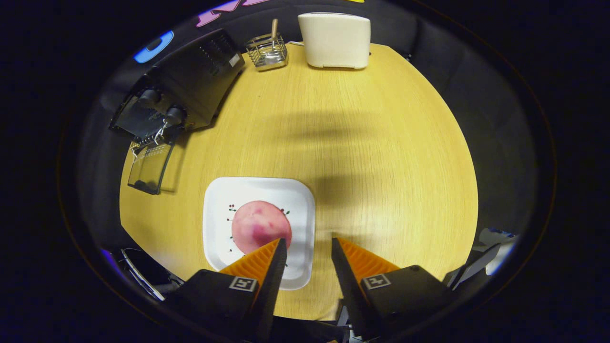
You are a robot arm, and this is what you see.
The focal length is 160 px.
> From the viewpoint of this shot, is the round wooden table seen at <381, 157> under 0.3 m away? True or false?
true
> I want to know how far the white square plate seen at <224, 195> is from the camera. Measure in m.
0.20
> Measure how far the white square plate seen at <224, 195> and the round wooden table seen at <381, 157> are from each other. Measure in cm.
22
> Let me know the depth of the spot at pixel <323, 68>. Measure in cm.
24
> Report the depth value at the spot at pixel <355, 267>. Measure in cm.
9
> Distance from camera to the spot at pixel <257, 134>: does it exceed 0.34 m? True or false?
false
